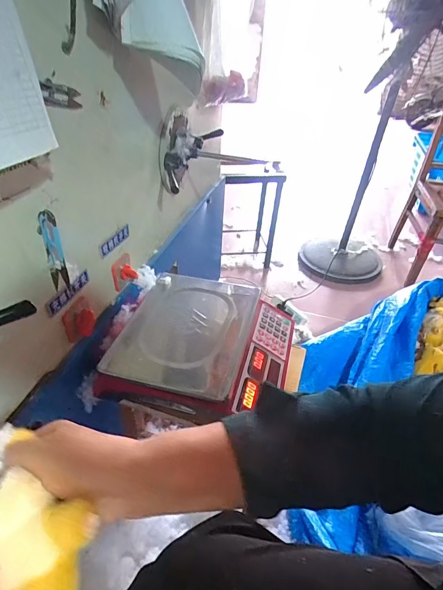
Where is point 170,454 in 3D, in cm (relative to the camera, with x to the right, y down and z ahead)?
(-3.7, 11.5, 25.5)

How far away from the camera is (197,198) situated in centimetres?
109.4

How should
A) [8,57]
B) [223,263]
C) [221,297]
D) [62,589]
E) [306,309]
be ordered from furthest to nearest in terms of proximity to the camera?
[223,263], [306,309], [221,297], [8,57], [62,589]

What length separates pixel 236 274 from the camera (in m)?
1.66

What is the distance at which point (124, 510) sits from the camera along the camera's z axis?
0.818ft

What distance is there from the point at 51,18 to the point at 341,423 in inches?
21.24

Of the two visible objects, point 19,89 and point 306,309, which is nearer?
point 19,89

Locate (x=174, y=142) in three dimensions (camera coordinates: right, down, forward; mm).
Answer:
(-103, -335, 778)

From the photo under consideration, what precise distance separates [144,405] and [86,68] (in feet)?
1.77

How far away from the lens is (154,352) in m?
0.61

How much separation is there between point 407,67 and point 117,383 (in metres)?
1.45

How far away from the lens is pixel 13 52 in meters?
0.34

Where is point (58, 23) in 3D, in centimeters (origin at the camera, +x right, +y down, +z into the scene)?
(-19.6, -32.7, 42.7)

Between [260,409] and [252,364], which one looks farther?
[252,364]

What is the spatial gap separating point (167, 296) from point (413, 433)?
0.55 metres

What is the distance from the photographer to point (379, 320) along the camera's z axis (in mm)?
1289

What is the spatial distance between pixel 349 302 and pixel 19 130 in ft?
4.92

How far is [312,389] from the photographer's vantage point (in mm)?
1099

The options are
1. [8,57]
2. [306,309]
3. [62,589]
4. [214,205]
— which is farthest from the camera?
[306,309]

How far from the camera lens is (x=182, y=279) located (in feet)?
2.53

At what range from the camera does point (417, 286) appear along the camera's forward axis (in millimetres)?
1392

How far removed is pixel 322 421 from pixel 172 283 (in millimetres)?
527
